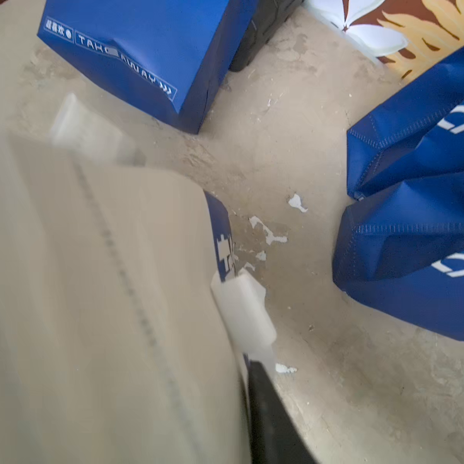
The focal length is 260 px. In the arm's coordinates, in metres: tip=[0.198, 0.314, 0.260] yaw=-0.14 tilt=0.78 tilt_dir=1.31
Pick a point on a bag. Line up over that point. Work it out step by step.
Bag: pixel (154, 52)
Where the gripper would land: (191, 337)
Offset right in the picture ≈ -0.055 m
Offset up in the picture ≈ 0.277 m
Picture right, in the arm's axes = (cos(yaw), sin(yaw)) = (cos(-0.14), sin(-0.14)) = (0.990, -0.140)
Picture up, in the arm's axes = (-sin(yaw), cos(yaw)) = (0.140, 0.990)
Move = offset right × picture right + offset up × picture up = -0.055 × (0.990, -0.140) + 0.277 × (0.140, 0.990) = (-0.016, 0.282) m
Target = tip + move = (0.198, 0.314) + (-0.016, 0.282) = (0.182, 0.596) m
Length of the move = √((-0.016)² + 0.282²) = 0.282 m
Lined up before the move (within 0.02 m)? 0.282 ≥ 0.02, so no
